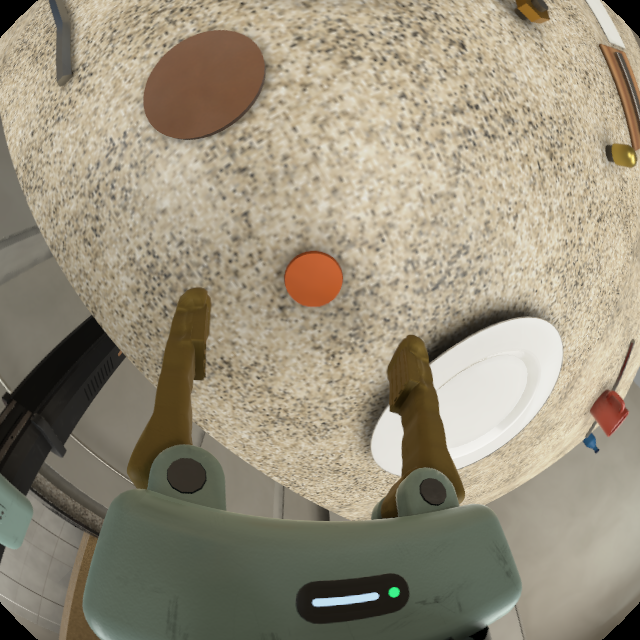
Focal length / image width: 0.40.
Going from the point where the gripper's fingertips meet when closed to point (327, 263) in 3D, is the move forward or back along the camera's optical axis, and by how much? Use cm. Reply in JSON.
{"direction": "forward", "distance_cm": 3.6}

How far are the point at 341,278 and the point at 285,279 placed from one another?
0.039 metres

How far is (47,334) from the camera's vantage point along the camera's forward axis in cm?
58.7

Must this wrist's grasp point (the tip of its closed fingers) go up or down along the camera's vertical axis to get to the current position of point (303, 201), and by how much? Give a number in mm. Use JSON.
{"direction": "up", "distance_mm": 86}

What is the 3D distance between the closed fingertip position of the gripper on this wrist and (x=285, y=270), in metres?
0.061

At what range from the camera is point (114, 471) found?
0.586 meters

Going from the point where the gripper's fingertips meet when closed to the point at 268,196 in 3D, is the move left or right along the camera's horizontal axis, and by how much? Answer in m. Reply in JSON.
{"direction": "left", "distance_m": 0.027}

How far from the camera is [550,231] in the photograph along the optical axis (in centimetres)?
16.7

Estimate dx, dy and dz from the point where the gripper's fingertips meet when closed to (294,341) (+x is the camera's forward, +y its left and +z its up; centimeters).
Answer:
(7.5, 1.4, -1.0)

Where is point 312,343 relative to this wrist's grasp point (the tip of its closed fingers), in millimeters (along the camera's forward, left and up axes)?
(77, -1, -12)

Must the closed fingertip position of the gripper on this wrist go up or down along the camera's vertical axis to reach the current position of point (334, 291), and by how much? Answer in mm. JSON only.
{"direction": "up", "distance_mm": 28}

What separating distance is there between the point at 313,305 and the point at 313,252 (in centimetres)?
3.9

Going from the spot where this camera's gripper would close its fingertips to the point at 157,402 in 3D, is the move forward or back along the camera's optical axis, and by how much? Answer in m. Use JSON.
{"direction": "back", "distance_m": 0.074}

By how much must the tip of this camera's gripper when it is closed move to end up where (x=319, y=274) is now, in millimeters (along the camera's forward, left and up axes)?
(40, -7, 39)

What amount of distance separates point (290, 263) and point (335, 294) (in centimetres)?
3.9

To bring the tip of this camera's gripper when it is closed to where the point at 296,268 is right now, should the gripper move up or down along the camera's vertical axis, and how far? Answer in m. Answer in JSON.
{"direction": "up", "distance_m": 0.043}

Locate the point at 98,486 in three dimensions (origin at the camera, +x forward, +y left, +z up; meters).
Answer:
(0.525, 0.780, -0.586)

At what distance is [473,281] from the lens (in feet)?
0.626

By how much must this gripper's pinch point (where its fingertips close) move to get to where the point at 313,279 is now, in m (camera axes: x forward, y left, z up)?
(0.041, -0.003, 0.036)

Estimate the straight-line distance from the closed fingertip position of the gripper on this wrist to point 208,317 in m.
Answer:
0.051
